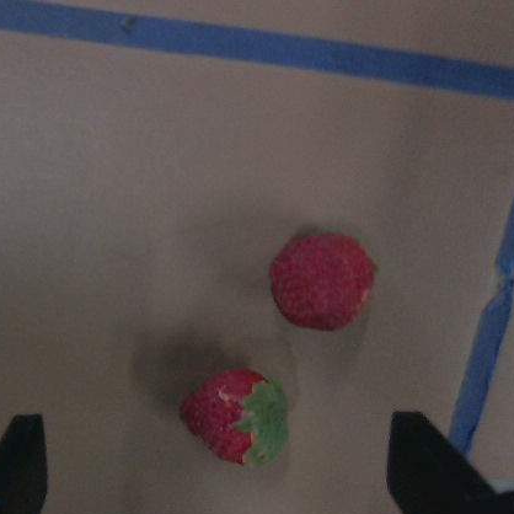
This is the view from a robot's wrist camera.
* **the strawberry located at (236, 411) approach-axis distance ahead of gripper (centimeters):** 2
